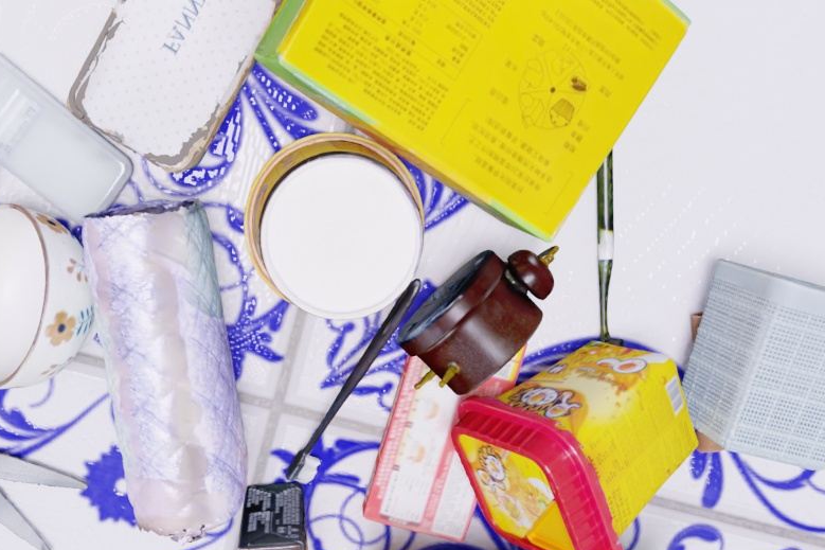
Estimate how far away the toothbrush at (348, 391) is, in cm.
64.1
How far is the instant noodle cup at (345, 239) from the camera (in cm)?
59.6
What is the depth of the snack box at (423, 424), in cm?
67.5
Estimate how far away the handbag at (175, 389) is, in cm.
59.9
